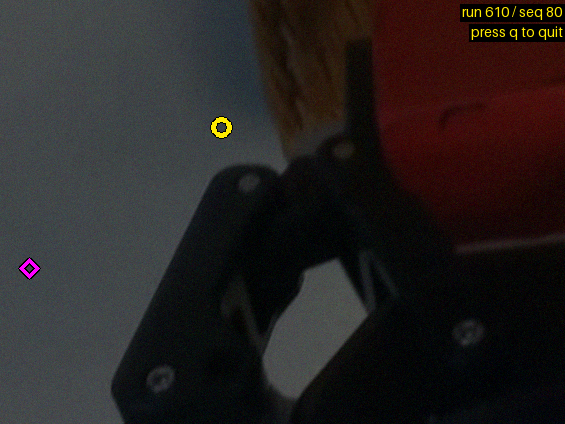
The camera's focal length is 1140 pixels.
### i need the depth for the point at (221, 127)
Its depth is about 40.8 centimetres.

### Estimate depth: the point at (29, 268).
It's roughly 44.9 centimetres from the lens.

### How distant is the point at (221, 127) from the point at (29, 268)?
Looks like 10.0 centimetres.

